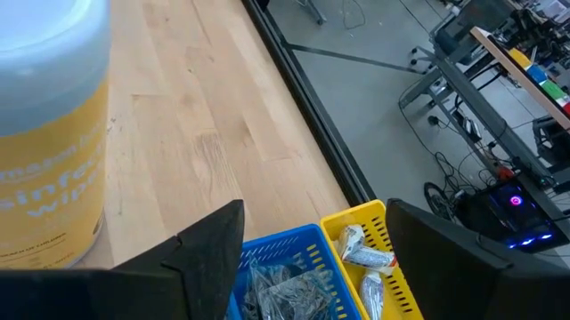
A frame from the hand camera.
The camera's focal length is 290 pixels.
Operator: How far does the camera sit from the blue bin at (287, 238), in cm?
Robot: 28 centimeters
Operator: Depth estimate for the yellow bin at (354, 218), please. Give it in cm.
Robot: 35 centimeters
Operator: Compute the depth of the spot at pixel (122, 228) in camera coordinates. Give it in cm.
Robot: 26 centimeters
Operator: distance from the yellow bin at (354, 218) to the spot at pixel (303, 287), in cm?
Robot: 12 centimeters
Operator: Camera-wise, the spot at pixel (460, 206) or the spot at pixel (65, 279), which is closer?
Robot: the spot at pixel (65, 279)
